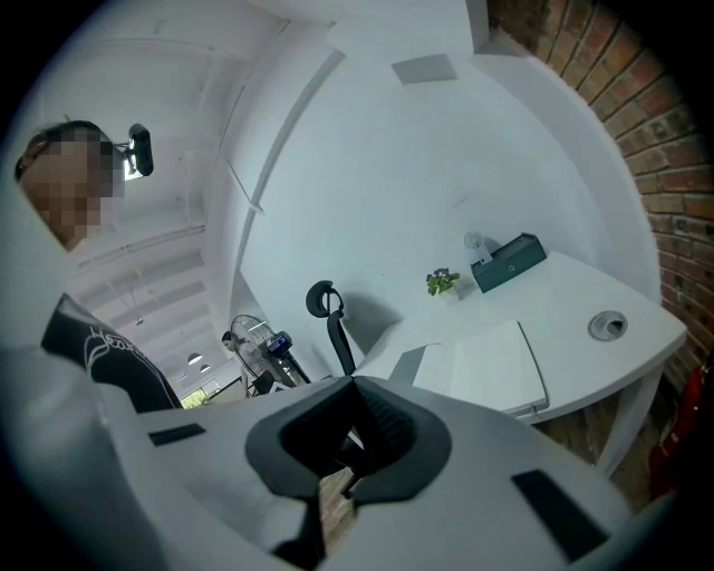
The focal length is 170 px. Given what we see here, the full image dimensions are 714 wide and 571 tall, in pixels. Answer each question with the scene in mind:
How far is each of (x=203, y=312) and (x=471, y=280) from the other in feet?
18.371

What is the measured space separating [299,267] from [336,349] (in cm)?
74.6

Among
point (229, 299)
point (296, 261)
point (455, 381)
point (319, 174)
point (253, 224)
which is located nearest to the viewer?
point (455, 381)

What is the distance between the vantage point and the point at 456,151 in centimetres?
46.7

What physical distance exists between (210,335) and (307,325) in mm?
5305

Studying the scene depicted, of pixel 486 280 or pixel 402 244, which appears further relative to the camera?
pixel 402 244

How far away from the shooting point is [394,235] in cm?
72.3

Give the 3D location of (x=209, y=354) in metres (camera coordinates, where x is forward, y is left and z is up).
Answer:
(4.491, 5.164, -2.315)

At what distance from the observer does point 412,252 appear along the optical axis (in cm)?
70.6

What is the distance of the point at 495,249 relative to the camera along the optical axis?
0.520m

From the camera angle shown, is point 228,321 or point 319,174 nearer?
point 319,174

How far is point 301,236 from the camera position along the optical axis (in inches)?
40.57

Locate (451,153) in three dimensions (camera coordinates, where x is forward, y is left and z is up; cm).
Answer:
(48.1, -34.6, 50.0)

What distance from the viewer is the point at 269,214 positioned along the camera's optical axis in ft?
3.737

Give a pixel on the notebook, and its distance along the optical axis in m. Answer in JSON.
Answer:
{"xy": [491, 363], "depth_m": 0.243}

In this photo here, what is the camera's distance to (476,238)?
0.498m

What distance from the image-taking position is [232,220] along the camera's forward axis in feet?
4.575

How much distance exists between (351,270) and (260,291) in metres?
1.250
